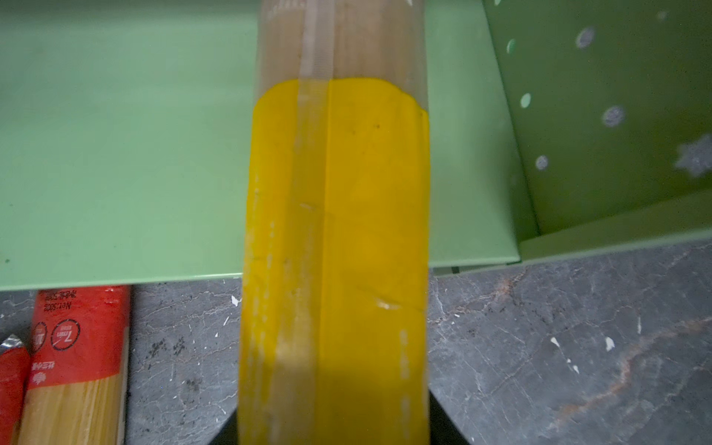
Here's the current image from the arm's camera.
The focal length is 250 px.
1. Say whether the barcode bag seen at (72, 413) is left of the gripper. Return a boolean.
true
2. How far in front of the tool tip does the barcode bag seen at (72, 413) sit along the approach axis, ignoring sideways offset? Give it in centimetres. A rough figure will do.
4
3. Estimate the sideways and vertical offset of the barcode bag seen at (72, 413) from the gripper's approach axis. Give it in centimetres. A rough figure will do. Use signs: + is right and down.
[-19, 10]
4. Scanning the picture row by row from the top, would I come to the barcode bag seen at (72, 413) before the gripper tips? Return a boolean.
false
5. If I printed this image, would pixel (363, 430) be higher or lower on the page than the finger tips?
lower
